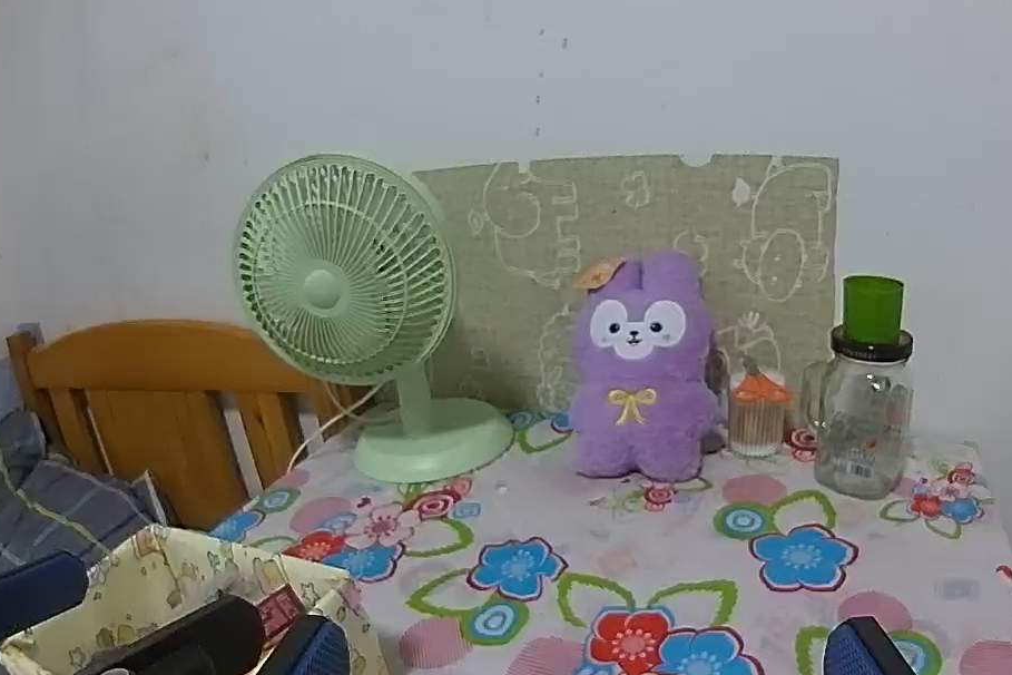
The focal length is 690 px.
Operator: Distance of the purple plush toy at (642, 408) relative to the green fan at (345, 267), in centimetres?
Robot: 28.4 centimetres or so.
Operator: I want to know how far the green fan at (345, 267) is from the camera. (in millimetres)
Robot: Roughly 529 millimetres.
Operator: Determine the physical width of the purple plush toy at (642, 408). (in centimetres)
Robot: The purple plush toy at (642, 408): about 11.9 centimetres.
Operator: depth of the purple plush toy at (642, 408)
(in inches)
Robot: Its depth is about 23.9 inches.
